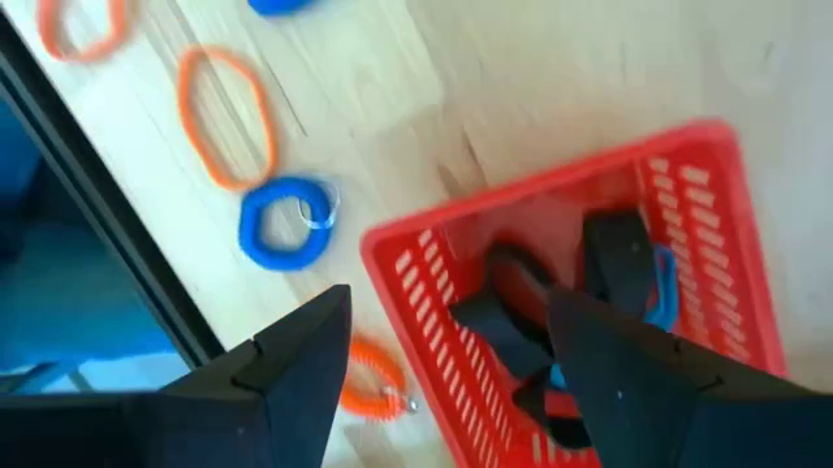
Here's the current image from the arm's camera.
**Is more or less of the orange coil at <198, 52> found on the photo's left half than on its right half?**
More

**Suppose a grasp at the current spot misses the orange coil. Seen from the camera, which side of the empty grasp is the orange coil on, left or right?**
Left

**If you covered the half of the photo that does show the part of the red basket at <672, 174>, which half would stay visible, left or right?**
Left

